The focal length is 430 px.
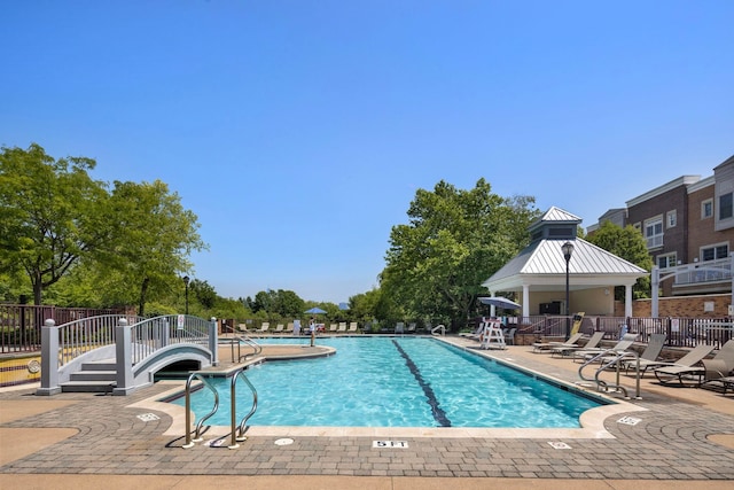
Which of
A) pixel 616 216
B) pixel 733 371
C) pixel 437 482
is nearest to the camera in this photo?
pixel 437 482

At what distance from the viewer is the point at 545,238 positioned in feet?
90.2

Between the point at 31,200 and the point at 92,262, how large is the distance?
4851 mm

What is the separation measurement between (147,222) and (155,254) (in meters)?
1.91

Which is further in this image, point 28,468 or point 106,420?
point 106,420

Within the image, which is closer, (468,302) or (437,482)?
(437,482)

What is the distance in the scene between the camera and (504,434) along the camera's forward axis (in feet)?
19.9

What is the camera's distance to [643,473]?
182 inches

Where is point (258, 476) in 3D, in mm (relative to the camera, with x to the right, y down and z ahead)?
(-1144, 2445, 4500)

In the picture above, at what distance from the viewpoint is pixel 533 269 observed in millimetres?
23672

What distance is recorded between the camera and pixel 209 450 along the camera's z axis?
17.4 feet

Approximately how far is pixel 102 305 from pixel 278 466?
102 ft

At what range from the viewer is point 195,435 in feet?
19.1

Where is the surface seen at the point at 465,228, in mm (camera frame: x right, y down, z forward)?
(8115, -1329, 35281)

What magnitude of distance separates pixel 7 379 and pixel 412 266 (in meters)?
26.7

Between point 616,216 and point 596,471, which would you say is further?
point 616,216

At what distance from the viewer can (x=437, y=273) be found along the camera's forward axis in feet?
103

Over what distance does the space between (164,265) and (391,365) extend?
16.8 m

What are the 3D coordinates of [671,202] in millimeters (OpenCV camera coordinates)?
(23457, -3269, 32844)

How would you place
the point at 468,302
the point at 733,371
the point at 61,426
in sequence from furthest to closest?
the point at 468,302
the point at 733,371
the point at 61,426

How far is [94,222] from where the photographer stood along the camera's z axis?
18.5 meters

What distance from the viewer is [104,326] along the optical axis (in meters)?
11.3

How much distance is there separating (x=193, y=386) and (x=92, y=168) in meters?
15.1
